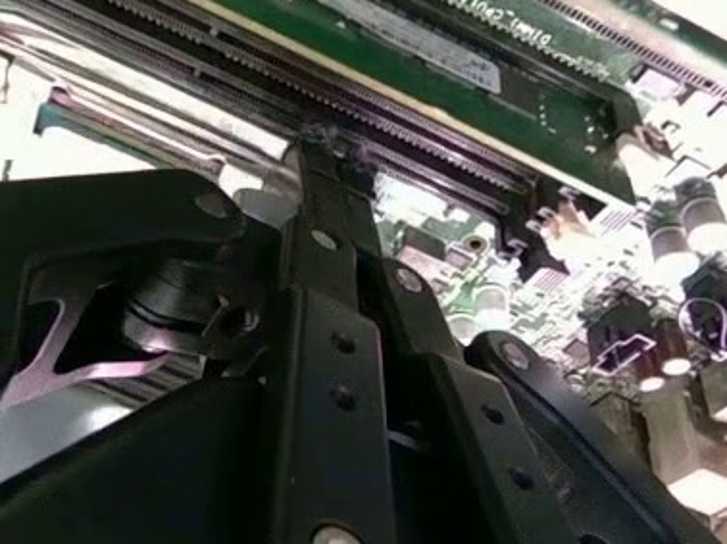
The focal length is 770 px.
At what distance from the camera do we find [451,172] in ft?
0.530

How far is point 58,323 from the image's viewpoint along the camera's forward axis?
9.2 centimetres

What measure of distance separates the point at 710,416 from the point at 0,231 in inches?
6.68

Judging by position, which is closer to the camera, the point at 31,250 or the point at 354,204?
the point at 31,250

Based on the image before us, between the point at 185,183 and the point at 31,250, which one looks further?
the point at 185,183

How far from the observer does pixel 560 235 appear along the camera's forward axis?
153 mm

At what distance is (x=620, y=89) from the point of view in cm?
14.7

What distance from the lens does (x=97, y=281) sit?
0.310 feet

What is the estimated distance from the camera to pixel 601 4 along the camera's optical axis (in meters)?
0.063

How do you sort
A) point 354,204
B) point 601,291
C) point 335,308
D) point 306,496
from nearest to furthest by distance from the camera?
point 306,496 < point 335,308 < point 354,204 < point 601,291

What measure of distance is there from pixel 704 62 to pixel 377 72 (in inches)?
2.24

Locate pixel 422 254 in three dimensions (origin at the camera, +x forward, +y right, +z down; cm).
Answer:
(17.5, 1.3, -0.4)

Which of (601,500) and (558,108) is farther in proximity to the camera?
(558,108)

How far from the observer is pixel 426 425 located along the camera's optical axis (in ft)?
0.317

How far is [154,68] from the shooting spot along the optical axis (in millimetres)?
149

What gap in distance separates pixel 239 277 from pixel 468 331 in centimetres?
9.6

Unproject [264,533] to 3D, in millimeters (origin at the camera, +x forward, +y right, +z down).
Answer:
(64, -8, 22)

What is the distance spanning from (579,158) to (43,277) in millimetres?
86

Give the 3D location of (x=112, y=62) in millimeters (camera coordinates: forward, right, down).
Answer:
(150, -51, -43)

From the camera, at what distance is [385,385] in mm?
109

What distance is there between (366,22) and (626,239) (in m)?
0.084

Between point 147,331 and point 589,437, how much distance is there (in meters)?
0.064

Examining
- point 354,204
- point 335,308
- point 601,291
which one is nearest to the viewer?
point 335,308
